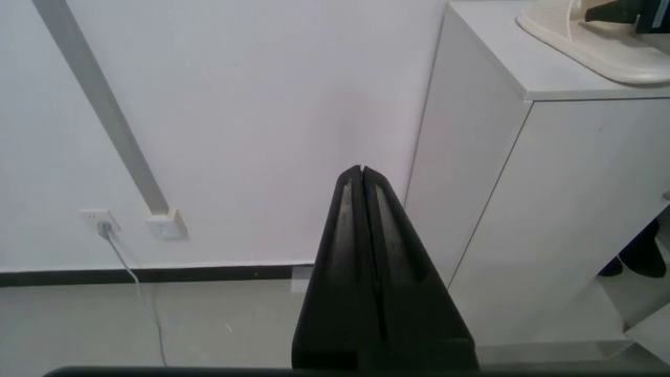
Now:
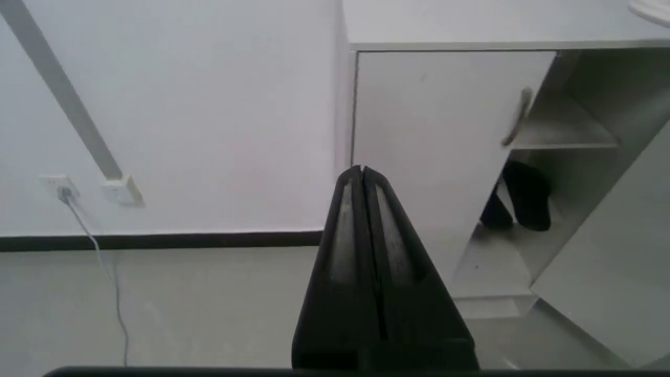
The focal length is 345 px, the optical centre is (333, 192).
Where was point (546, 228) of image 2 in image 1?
[662, 275]
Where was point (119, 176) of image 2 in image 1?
[166, 210]
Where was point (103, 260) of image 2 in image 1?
[142, 293]
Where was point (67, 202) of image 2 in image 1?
[107, 237]
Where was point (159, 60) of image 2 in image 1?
[225, 89]
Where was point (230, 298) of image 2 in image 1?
[284, 339]
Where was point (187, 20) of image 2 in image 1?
[263, 45]
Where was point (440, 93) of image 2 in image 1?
[620, 150]
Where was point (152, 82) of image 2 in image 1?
[214, 113]
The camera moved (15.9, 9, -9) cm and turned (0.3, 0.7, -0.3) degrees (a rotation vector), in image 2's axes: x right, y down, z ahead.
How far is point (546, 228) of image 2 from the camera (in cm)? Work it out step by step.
Same point in image 1: (662, 275)
Lens distortion: small
Corrected for the turn = (662, 275) rotated by (-0.3, -0.7, 0.3) degrees = (654, 278)
Disparity in x = 654 − 546 = 108 px
Pixels from centre = 654 − 333 = 321 px
Depth = (focal length × move right − pixels from centre × move ahead) ÷ disparity = (345 × 15.9 − 321 × (-9)) ÷ 108 = (5485.5 − (-2889)) ÷ 108 = 8374.5 ÷ 108 = 77.5 cm
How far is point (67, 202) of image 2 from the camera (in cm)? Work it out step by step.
Same point in image 1: (107, 237)
Lens distortion: small
Corrected for the turn = (107, 237) rotated by (-0.3, -0.7, 0.3) degrees = (101, 238)
Disparity in y = 238 − 202 = 36 px
Pixels from centre = 238 − 192 = 46 px
Depth = (focal length × move down − pixels from centre × move ahead) ÷ disparity = (345 × 9 − 46 × (-9)) ÷ 36 = (3105 − (-414)) ÷ 36 = 3519 ÷ 36 = 97.8 cm
